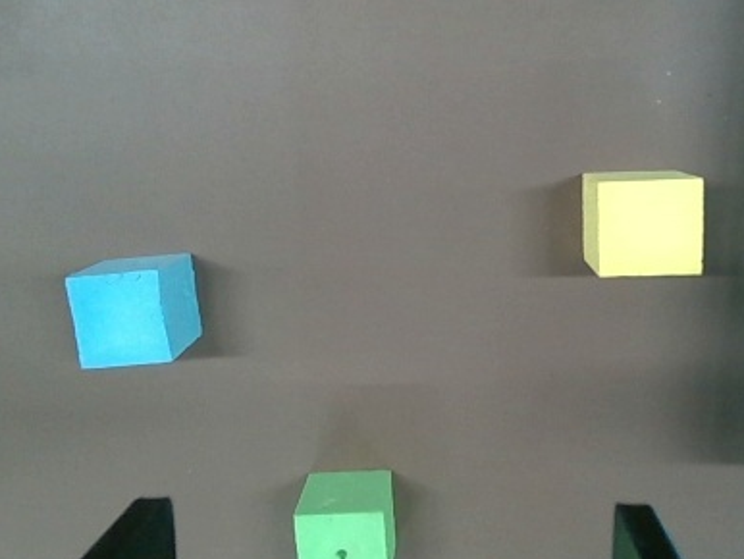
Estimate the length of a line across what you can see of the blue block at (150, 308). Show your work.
Physical size ≈ 7.7 cm
Endpoints: (74, 320), (197, 302)
Size in pixels = sqrt((197 - 74)^2 + (320 - 302)^2) = 124 px
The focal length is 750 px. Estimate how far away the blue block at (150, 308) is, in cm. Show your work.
Distance from the camera = focal length * physical size / size in pixels = 750 * 7.7 / 124 = 46.6 cm
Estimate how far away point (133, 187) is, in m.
0.514
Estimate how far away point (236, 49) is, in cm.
49.6
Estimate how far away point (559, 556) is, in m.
0.564
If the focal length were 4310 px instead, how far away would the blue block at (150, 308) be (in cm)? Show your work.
Distance from the camera = focal length * physical size / size in pixels = 4310 * 7.7 / 124 = 267.6 cm
